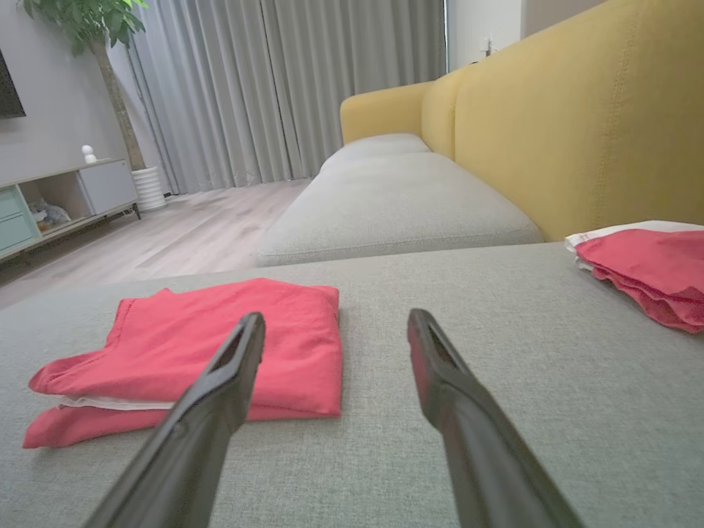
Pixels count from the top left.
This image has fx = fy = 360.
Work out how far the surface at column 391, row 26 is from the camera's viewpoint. Looks like 334.1cm.
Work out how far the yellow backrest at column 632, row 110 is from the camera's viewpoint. Looks like 51.8cm.
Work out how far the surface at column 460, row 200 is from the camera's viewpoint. Looks like 76.1cm.
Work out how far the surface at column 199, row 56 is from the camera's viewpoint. Looks like 350.8cm.
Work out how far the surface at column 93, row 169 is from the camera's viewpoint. Looks like 250.1cm.
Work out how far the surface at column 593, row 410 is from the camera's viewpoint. Looks like 20.9cm.
